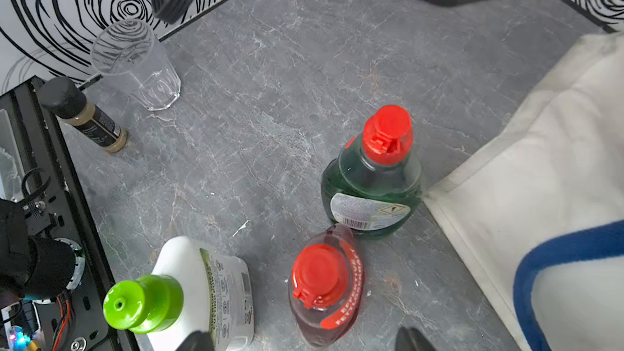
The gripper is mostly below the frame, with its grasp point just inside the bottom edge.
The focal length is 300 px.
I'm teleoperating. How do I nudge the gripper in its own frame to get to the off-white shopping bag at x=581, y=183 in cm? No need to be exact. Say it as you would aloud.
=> Right: sixteen centimetres; up: zero centimetres; forward: ten centimetres
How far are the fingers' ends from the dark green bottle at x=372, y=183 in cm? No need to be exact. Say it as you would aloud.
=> Thirteen centimetres
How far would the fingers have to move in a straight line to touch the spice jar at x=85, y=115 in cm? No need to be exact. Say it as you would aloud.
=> Thirty-nine centimetres
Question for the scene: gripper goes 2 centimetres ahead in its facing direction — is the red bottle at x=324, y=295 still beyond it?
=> Yes
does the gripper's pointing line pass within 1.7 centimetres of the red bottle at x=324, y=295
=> No
